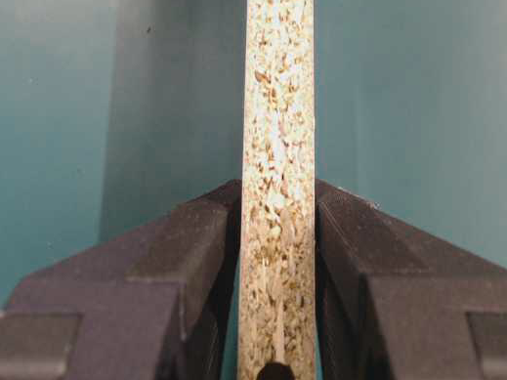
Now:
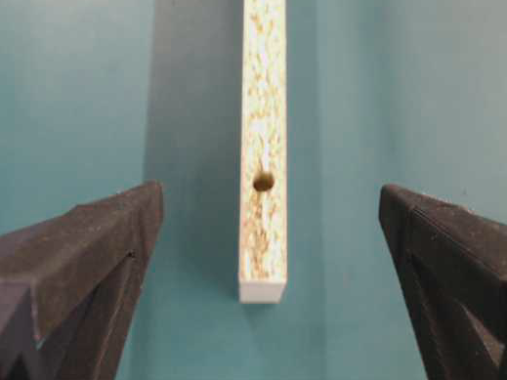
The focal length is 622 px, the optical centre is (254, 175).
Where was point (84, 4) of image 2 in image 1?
[12, 33]
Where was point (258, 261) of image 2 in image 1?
out of view
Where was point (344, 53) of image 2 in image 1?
[397, 109]
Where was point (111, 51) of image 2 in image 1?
[50, 106]
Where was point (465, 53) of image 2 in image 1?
out of view
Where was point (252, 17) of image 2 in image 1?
[258, 79]
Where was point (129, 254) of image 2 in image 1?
on the gripper
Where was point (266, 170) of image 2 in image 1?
[280, 362]
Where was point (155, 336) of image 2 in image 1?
out of view
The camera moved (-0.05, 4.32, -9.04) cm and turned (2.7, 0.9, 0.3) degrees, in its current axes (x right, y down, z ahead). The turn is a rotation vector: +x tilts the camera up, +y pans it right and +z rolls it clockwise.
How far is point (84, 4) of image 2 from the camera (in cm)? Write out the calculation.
Same point in image 1: (12, 33)
Lens distortion: small
Corrected for the turn = (12, 33) rotated by (-2.7, -0.9, -0.3) degrees = (2, 64)
Shift in x = 2 − 84 = -82 px
Pixels from centre = 2 − 254 = -252 px
Depth = (focal length × move right − pixels from centre × move ahead) ÷ shift = (622 × (-0.05) − (-252) × (-9.04)) ÷ (-82) = (-31.1 − 2278.08) ÷ (-82) = -2309.18 ÷ (-82) = 28.2 cm
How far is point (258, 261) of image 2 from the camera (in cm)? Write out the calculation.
Same point in image 1: out of view, so can't triangulate
Depth ≈ 19.9 cm
